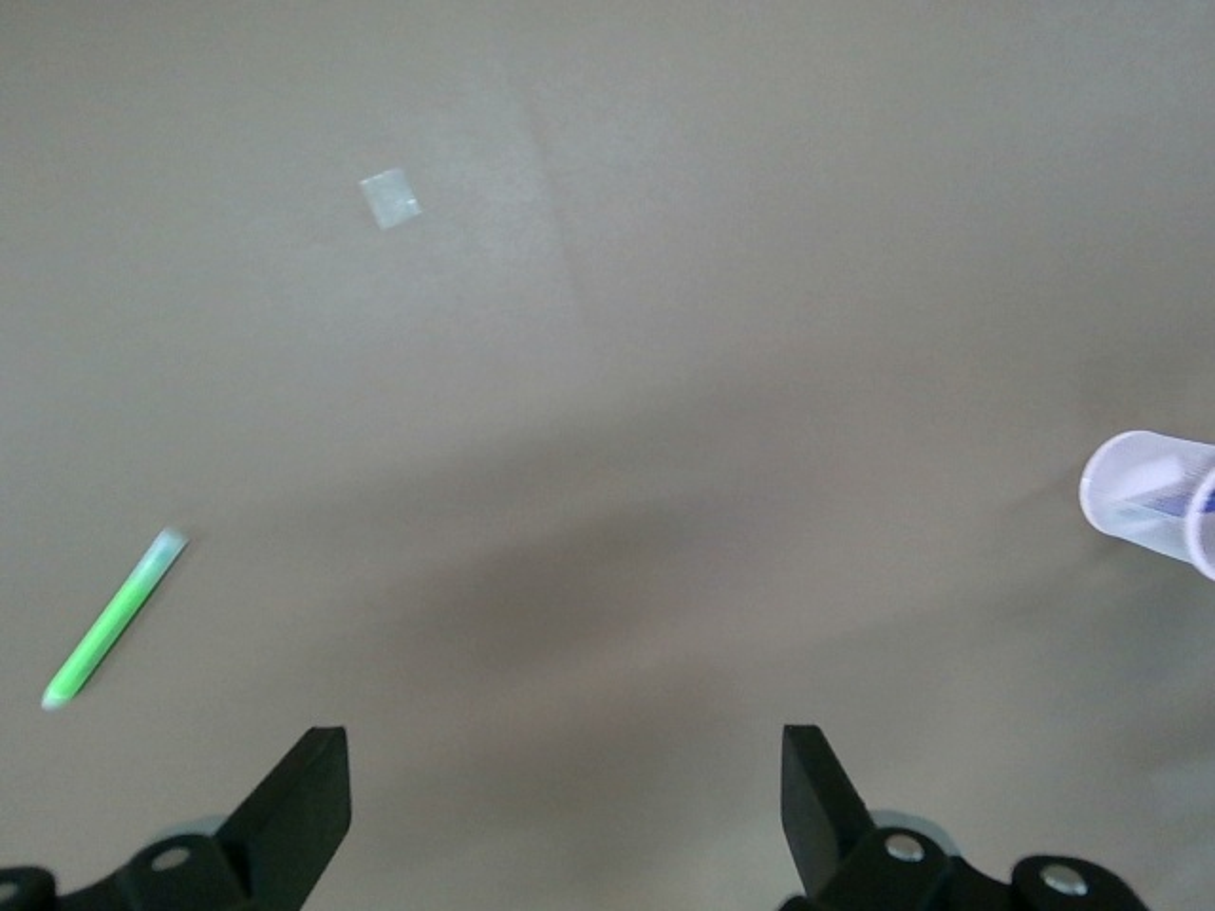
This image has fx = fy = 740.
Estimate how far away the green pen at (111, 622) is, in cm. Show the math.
True size ≈ 14.7 cm
Endpoints: (48, 709), (178, 531)
Size in the image = √((178 - 48)² + (709 - 531)²) = 220 px
Depth = focal length · true size / size in the image = 740 · 14.7 / 220 = 49.4 cm
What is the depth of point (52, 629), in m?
0.46
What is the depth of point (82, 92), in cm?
40.6
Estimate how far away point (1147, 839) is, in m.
0.62
